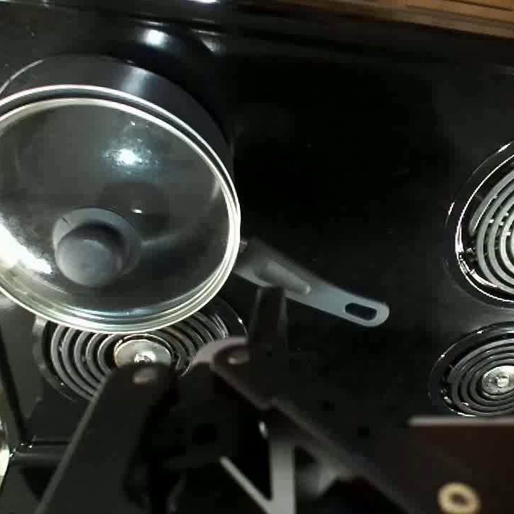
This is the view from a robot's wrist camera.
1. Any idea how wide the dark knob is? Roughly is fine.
Roughly 4 cm.
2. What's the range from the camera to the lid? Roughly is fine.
Roughly 37 cm.
